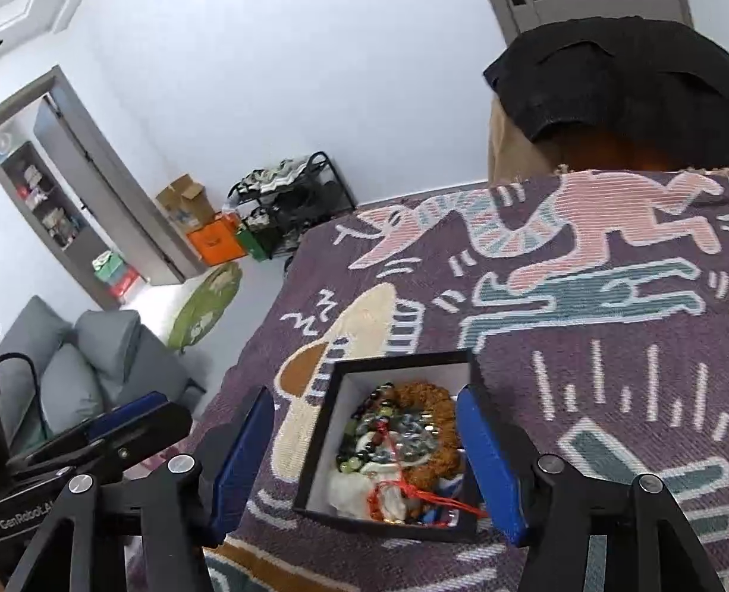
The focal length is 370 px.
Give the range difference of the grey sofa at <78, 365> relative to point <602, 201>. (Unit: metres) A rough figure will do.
~0.95 m
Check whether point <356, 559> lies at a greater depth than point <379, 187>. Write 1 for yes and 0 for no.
0
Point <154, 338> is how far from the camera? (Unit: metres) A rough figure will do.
~1.39 m
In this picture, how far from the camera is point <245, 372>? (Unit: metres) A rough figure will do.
~0.38 m
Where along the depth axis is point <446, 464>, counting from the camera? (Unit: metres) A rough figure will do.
~0.18 m
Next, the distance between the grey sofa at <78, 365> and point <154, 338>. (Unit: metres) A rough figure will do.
~0.43 m
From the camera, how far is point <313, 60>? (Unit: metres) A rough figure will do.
~1.44 m
